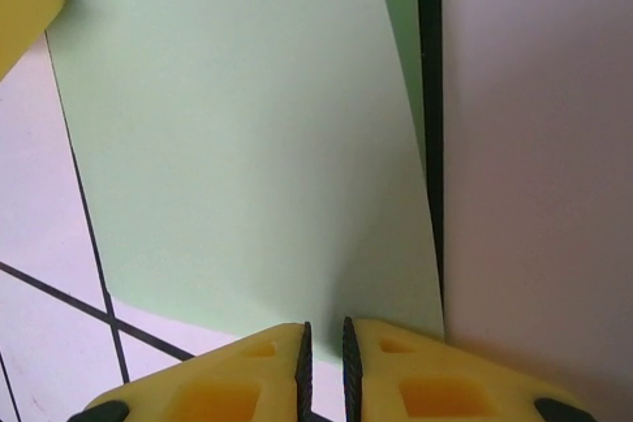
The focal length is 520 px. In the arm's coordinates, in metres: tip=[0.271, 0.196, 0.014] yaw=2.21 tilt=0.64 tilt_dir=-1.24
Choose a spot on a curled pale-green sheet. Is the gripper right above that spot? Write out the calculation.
Curled pale-green sheet: pixel (223, 41)
Spot straight below the gripper: (343, 334)
Error right in the picture: about -0.024 m
Error up in the picture: about 0.054 m
Picture right, in the arm's axes = (cos(yaw), sin(yaw)) = (cos(2.21), sin(2.21)) = (-0.597, 0.803)
Picture up, in the arm's axes = (-sin(yaw), cos(yaw)) = (-0.803, -0.597)
Move = error right * picture right + error up * picture up = -0.024 * (-0.597, 0.803) + 0.054 * (-0.803, -0.597) = (-0.029, -0.052) m
New position = tip + move = (0.271, 0.196) + (-0.029, -0.052) = (0.242, 0.144) m
Distance to move = sqrt((-0.029)^2 + (-0.052)^2) = 0.060 m
Lined up (within 0.02 m)? 0.060 >= 0.02, so no
